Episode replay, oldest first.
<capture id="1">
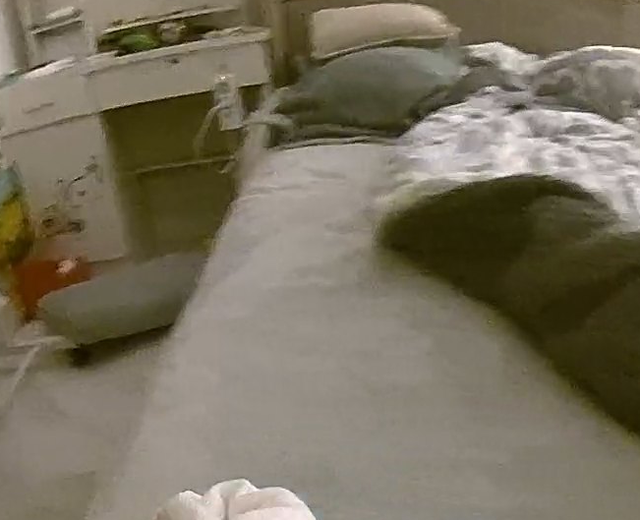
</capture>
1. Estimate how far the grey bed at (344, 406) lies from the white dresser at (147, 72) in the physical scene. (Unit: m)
1.388m
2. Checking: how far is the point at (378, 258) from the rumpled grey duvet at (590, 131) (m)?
0.668m
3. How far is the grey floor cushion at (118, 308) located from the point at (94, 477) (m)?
0.485m
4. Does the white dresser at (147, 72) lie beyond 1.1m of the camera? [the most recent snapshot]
yes
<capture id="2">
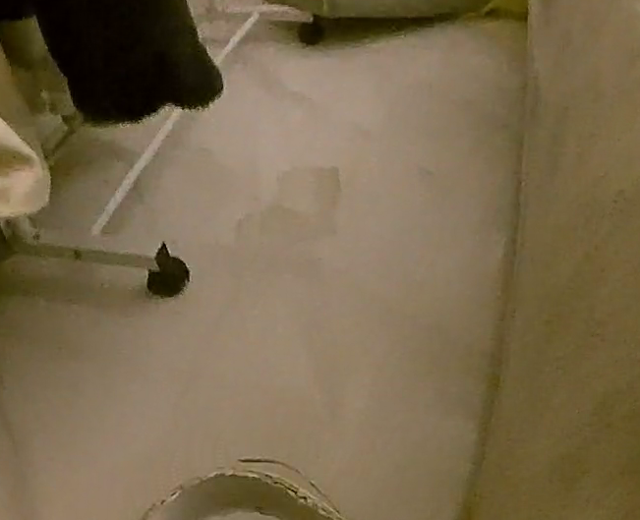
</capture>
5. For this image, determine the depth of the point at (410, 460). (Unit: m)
0.522m
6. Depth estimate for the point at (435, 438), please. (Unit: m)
0.535m
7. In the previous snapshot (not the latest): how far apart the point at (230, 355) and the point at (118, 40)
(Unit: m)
1.566m
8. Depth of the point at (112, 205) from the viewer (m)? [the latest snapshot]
0.731m
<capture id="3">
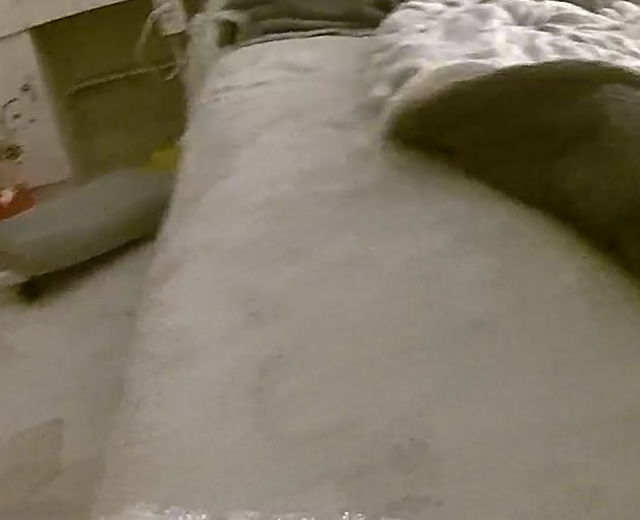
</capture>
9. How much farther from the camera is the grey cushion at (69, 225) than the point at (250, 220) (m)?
0.799m
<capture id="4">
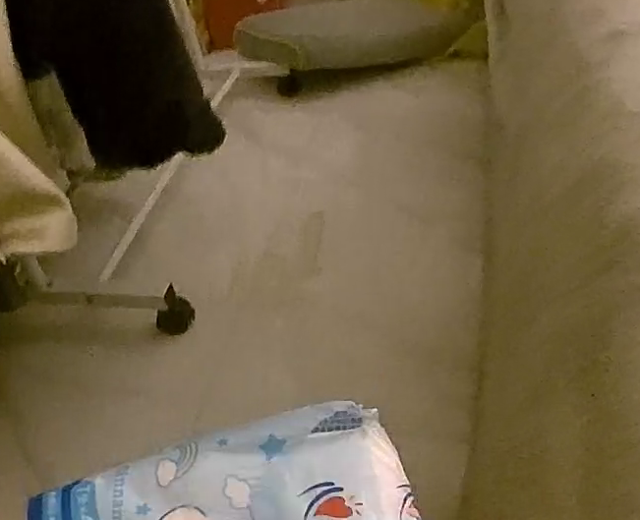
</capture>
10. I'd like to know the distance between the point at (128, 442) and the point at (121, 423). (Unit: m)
0.031m
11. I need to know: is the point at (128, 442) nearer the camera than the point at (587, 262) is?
no
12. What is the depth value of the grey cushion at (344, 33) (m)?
1.176m
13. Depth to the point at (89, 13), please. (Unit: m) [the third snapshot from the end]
0.388m
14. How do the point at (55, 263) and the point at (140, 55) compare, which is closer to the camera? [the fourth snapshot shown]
the point at (140, 55)
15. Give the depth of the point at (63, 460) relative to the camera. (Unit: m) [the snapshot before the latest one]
0.788m
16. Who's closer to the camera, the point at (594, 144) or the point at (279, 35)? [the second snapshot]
the point at (594, 144)
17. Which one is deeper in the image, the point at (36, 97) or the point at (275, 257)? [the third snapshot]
the point at (36, 97)
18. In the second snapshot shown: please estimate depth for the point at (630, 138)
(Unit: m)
0.254m
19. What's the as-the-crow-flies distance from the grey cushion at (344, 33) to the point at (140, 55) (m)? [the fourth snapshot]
0.802m
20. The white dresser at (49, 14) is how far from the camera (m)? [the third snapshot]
1.311m
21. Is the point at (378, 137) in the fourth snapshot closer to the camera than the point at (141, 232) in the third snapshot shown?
yes
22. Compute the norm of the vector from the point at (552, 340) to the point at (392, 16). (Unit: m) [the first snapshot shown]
1.187m
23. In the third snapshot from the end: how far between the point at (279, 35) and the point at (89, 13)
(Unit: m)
0.791m
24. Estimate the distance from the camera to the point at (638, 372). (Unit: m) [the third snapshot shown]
0.254m
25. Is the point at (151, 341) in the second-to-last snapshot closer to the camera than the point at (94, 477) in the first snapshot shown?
yes
